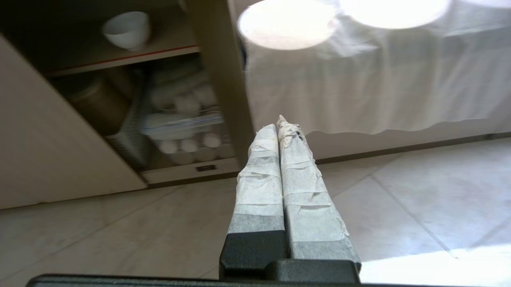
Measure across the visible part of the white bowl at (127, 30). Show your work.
Real size: about 12.1 cm
Edges: (102, 30), (149, 30)
Size in the image = 149 - 102 = 47 px
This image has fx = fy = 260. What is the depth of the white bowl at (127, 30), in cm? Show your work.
Depth = focal length * real size / size in the image = 260 * 12.1 / 47 = 66.9 cm
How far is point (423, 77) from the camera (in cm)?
65.5
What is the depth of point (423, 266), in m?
0.723
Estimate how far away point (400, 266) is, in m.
0.731
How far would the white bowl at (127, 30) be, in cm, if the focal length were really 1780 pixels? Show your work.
Depth = focal length * real size / size in the image = 1780 * 12.1 / 47 = 458.3 cm
